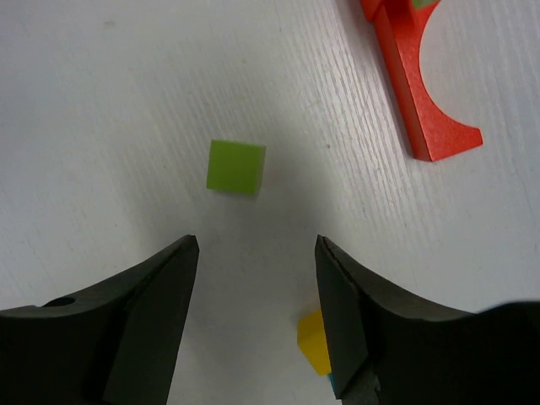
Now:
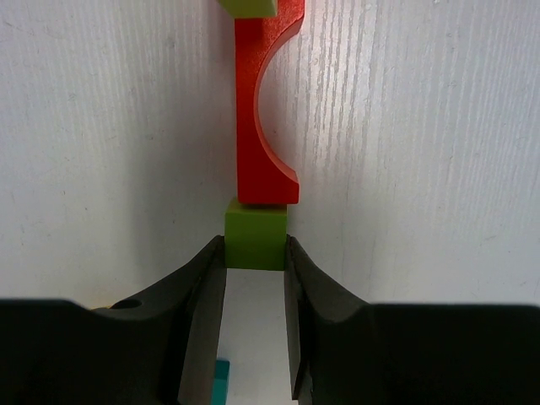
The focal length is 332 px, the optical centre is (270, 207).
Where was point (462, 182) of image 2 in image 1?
out of view
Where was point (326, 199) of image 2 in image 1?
[493, 146]
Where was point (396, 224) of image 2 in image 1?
out of view
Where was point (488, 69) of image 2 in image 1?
out of view
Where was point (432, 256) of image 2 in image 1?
out of view
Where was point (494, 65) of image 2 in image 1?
out of view
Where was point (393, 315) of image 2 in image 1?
on the gripper
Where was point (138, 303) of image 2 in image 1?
on the gripper
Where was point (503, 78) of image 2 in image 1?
out of view
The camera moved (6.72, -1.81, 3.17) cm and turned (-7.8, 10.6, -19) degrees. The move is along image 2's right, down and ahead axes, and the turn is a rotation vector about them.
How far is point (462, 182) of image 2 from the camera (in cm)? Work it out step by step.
In image 1: out of view, so can't triangulate
Estimated depth: about 15.4 cm
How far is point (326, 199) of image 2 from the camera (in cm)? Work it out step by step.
In image 1: (493, 146)
Lens distortion: small
Without the rotation = (493, 146) rotated by (7.8, -10.6, 19) degrees = (431, 169)
Parallax in x = 431 - 326 = 105 px
Pixels from centre = 431 - 270 = 161 px
Depth = (focal length * move right - pixels from centre * move ahead) / parallax = (332 * 6.72 - 161 * 3.17) / 105 = (2231.04 - 510.37) / 105 = 1720.67 / 105 = 16.4 cm
